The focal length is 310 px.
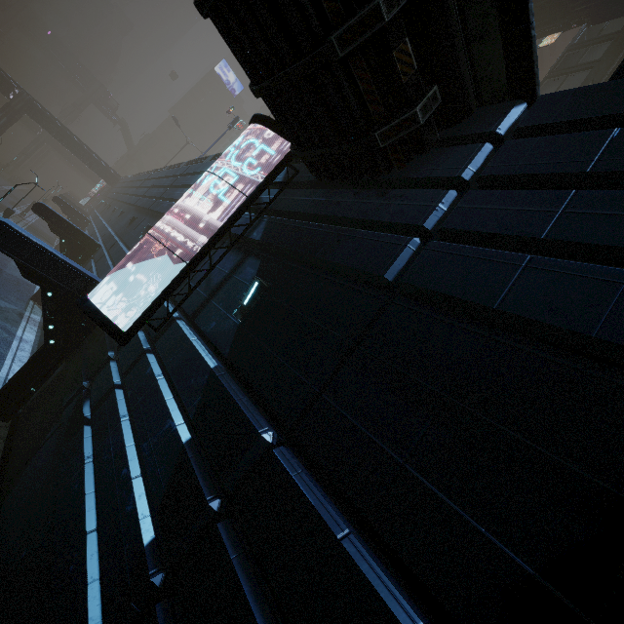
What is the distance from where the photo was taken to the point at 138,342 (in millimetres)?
7387

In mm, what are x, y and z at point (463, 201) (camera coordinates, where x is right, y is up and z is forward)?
(1982, 1446, 4078)

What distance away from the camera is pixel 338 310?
4523 millimetres

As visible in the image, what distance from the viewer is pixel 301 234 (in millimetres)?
5992

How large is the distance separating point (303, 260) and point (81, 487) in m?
5.36

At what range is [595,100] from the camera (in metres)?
3.81

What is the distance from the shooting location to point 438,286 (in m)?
3.53

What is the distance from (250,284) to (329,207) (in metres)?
2.14

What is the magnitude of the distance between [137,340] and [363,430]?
6348mm

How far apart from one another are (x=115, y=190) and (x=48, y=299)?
38854 millimetres

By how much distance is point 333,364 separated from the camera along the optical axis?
4004 mm

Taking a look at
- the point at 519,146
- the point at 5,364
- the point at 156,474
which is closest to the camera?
the point at 519,146

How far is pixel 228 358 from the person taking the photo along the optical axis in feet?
17.6

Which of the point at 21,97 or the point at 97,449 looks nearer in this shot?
the point at 97,449

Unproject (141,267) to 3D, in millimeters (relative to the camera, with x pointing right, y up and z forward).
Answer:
(-6493, 1693, 11906)

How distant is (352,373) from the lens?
12.3 feet

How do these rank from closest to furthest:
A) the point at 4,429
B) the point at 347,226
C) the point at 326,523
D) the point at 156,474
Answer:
the point at 326,523 → the point at 156,474 → the point at 347,226 → the point at 4,429

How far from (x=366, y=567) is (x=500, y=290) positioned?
272 cm

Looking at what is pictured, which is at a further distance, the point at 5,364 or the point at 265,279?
the point at 5,364

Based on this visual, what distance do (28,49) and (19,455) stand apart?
11192 cm

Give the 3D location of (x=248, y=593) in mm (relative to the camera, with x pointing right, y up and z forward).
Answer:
(-570, -2509, 2783)

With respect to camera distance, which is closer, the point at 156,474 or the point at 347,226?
the point at 156,474

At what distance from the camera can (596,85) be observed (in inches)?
155
